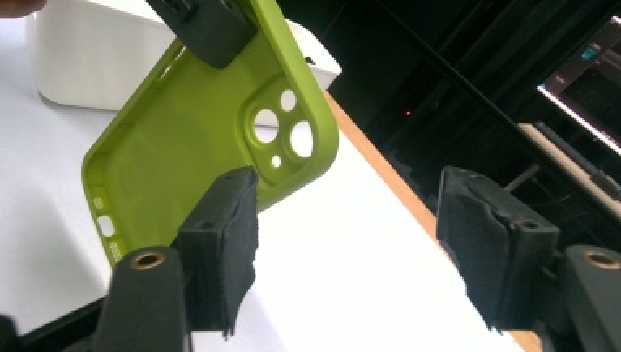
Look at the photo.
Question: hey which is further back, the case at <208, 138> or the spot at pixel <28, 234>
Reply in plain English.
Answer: The more distant is the spot at pixel <28, 234>.

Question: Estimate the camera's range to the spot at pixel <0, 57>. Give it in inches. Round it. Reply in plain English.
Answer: It's roughly 11 in from the lens.

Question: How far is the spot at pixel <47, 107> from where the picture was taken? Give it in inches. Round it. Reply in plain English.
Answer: 11 in, roughly.

